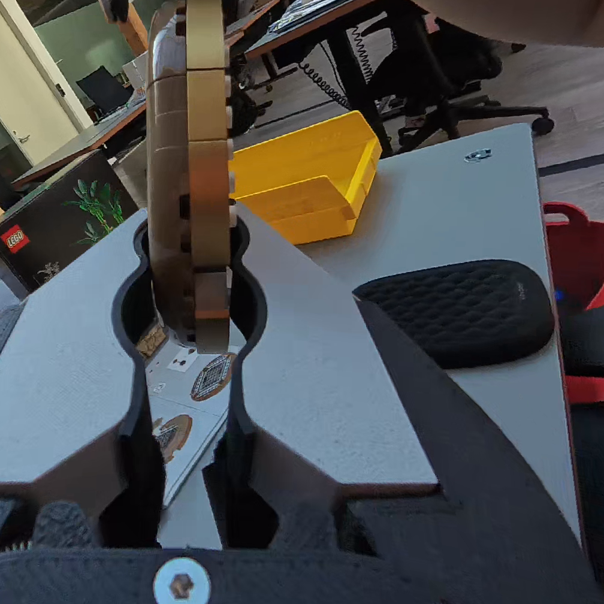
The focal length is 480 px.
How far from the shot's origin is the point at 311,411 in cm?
7.7

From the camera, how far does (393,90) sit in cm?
209.1

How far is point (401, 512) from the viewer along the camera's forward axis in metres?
0.068

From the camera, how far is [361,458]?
7.3cm

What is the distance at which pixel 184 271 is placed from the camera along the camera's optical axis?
0.100 metres

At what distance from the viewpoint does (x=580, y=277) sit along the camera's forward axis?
1.327 m

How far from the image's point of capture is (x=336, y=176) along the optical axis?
0.838m

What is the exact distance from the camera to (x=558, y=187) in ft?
5.959

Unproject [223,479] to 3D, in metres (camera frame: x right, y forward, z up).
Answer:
(-0.075, 0.434, -0.152)

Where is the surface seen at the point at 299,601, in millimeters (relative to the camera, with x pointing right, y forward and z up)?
(-1, 54, -30)

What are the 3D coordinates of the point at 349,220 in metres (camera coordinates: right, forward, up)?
(0.054, 0.676, 0.115)

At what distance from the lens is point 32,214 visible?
1.654 feet
